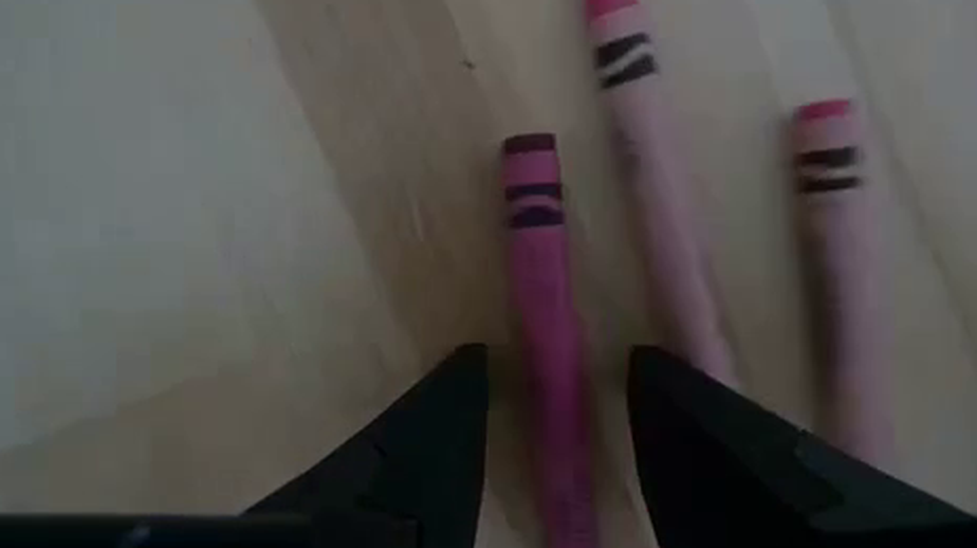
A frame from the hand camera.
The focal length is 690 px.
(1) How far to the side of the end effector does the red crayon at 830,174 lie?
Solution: 4.1 cm right or so.
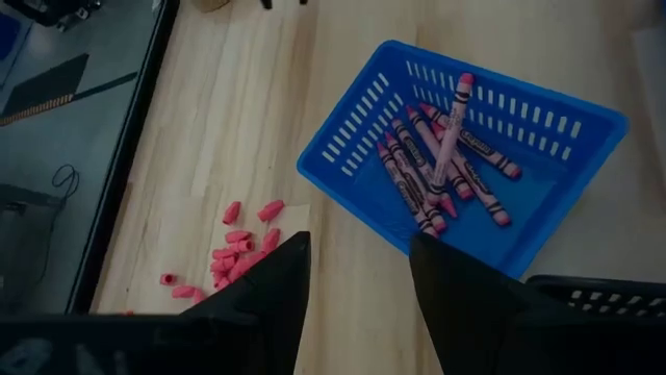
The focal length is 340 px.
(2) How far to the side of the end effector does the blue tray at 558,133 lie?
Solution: 11.5 cm right or so.
